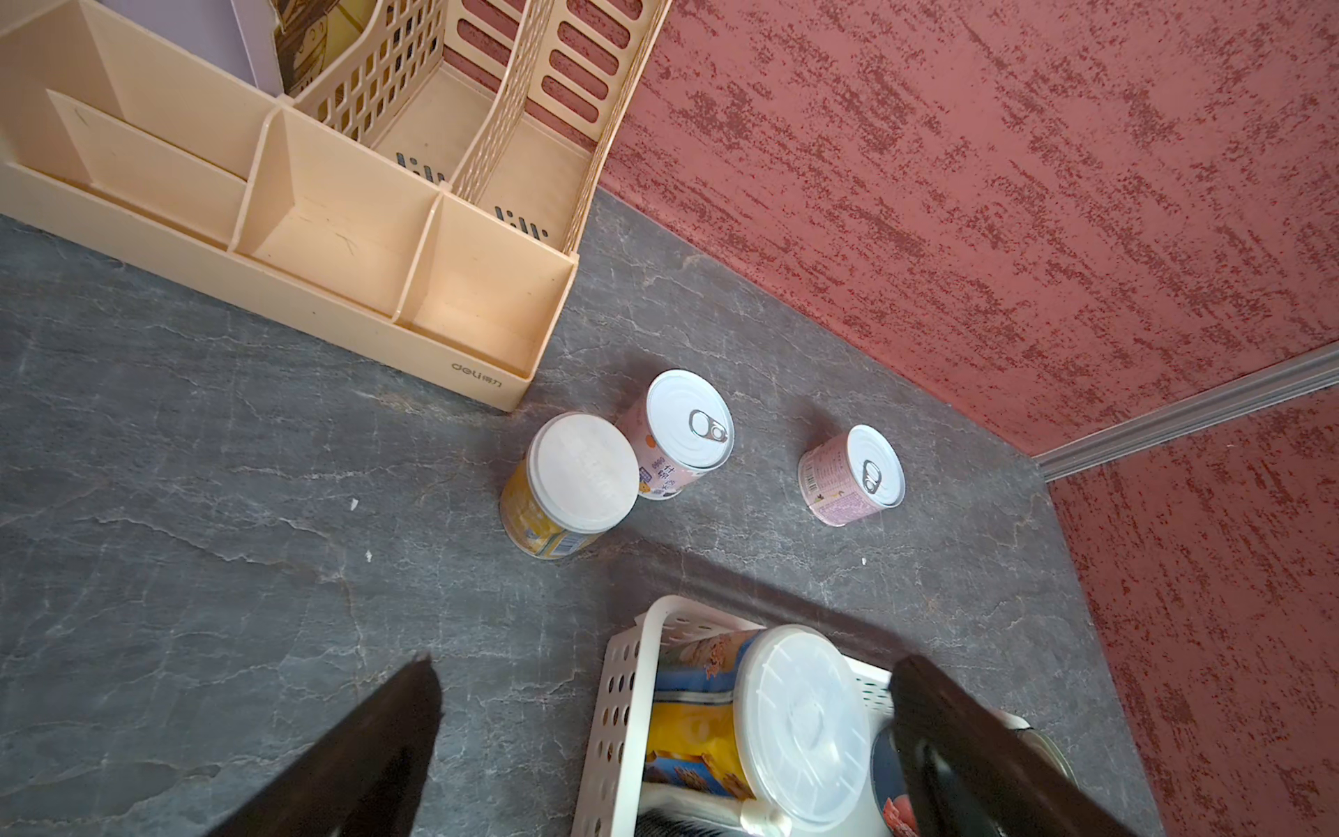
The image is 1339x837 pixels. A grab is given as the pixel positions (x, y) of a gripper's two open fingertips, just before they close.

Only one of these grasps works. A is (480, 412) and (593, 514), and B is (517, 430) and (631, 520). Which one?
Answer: B

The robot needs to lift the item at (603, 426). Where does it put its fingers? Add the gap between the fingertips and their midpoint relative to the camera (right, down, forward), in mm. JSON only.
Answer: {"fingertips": [[519, 432], [619, 543]], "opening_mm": 88, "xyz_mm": [-58, 42, 286]}

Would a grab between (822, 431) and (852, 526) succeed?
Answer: Yes

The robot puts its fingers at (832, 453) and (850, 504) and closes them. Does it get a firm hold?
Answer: No

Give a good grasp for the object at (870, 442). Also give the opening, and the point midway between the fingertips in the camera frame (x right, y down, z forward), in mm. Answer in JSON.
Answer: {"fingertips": [[827, 433], [872, 525]], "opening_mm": 90, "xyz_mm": [179, 57, 454]}

